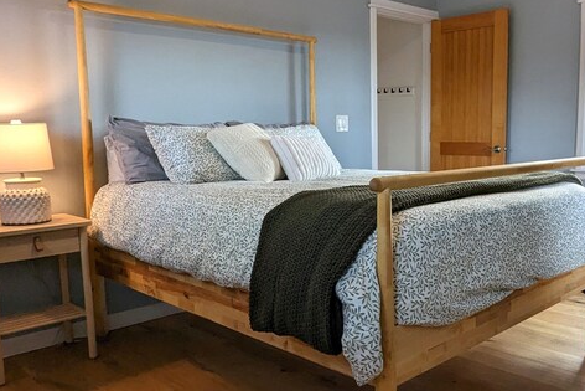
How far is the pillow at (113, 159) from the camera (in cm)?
281.1
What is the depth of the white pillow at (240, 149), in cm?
284.2
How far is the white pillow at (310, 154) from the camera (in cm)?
295.5
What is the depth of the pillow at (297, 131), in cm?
332.2
